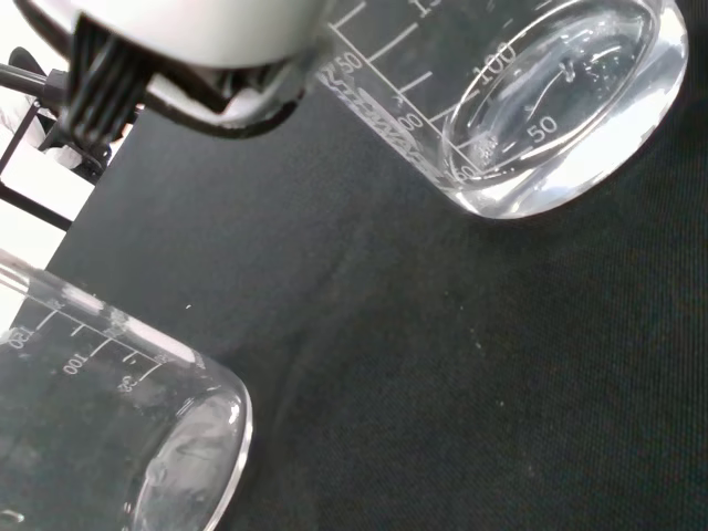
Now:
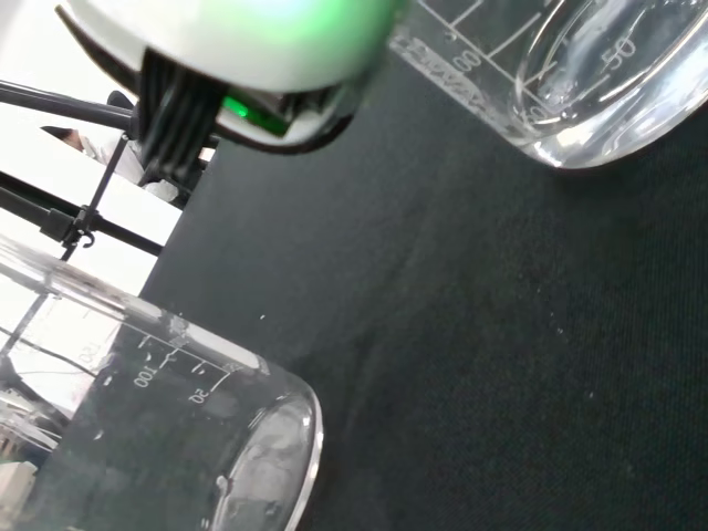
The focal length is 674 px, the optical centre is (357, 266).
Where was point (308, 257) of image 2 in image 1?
[237, 251]
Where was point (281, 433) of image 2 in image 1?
[210, 422]
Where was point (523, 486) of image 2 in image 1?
[440, 479]
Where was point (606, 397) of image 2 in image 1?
[515, 406]
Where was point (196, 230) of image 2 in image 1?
[109, 207]
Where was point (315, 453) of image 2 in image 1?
[245, 443]
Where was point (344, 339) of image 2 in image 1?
[274, 335]
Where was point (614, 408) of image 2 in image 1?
[521, 416]
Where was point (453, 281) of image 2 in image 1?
[383, 291]
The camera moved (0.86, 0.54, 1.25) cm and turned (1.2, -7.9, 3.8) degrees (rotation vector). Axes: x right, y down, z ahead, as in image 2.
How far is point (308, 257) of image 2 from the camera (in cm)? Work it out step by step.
Same point in image 1: (237, 251)
Lens distortion: small
With the camera's turn undone = (237, 251) rotated by (-1.2, 7.9, -3.8) degrees = (331, 270)
Shift in x = 331 - 308 = 23 px
Pixels from centre = 331 - 357 = -26 px
Depth = (focal length · move right - pixels from centre · move ahead) / shift = (674 · 0.86 - (-26) · 1.25) / 23 = (579.64 - (-32.5)) / 23 = 612.14 / 23 = 26.6 cm
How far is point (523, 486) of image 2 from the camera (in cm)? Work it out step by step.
Same point in image 1: (440, 479)
Lens distortion: small
With the camera's turn undone = (440, 479) rotated by (-1.2, 7.9, -3.8) degrees = (553, 492)
Shift in x = 553 - 523 = 30 px
Pixels from centre = 553 - 357 = 196 px
Depth = (focal length · move right - pixels from centre · move ahead) / shift = (674 · 0.86 - 196 · 1.25) / 30 = (579.64 - 245) / 30 = 334.64 / 30 = 11.2 cm
